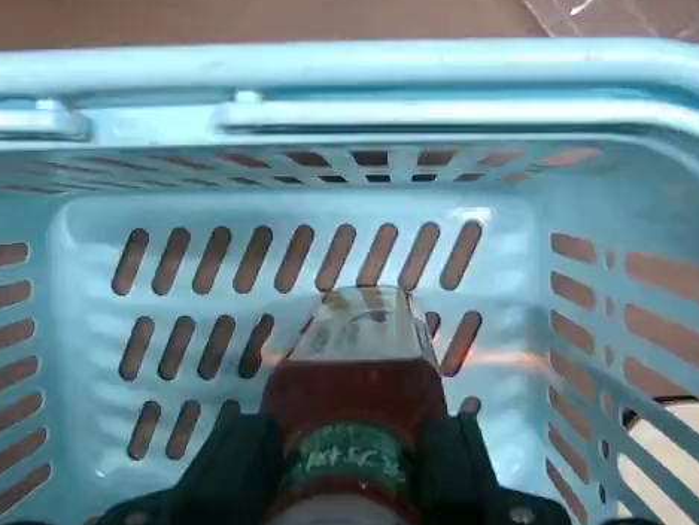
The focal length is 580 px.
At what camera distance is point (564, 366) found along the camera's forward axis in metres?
0.267

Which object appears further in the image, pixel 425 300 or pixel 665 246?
pixel 425 300

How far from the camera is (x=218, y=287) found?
311 mm

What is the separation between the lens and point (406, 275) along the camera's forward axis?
0.303 metres

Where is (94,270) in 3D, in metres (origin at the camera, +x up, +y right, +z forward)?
(-0.004, -0.135, 0.313)

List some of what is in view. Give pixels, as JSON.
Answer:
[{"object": "bottle", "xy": [353, 394]}]

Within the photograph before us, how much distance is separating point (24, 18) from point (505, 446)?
336mm

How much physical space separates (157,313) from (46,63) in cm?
20.6

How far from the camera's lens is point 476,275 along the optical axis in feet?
0.983

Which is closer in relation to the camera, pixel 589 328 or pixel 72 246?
pixel 589 328

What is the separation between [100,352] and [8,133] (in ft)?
0.684

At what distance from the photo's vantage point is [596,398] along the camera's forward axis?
231 millimetres

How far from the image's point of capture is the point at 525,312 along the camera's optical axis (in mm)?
298

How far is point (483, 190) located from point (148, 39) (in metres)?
0.187

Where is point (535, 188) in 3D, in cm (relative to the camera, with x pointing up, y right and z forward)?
(3.6, 9.1, 27.7)

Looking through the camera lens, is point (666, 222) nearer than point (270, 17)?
Yes

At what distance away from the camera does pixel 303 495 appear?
116 millimetres

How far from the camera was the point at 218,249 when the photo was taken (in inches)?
12.15
